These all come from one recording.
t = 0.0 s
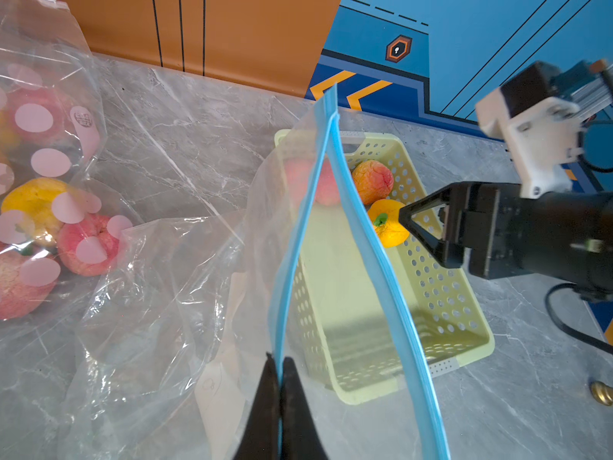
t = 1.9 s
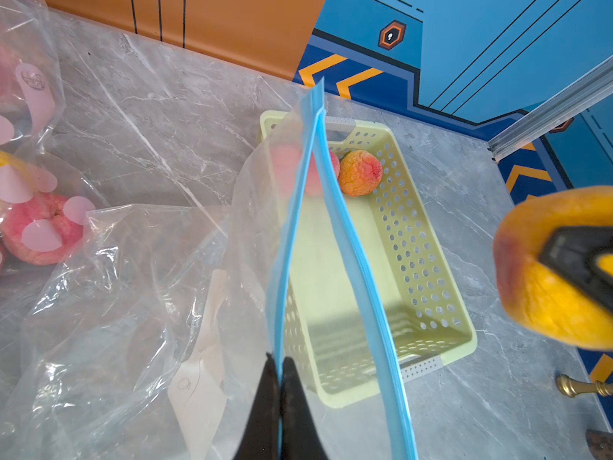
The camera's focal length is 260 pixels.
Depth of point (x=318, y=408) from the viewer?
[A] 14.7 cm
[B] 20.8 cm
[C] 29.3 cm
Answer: [C]
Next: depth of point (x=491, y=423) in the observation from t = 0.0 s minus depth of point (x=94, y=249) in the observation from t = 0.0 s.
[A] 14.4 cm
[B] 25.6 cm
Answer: [A]
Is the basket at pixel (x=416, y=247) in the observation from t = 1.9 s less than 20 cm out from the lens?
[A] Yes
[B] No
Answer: [B]
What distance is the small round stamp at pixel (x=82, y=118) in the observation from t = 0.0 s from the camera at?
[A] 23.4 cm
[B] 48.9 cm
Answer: [A]
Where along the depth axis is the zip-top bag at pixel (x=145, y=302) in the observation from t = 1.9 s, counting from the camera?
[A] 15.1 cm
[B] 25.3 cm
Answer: [B]
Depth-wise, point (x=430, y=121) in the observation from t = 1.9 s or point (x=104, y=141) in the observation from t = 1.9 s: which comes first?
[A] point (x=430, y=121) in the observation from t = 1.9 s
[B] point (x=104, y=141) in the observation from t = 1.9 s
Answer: [B]
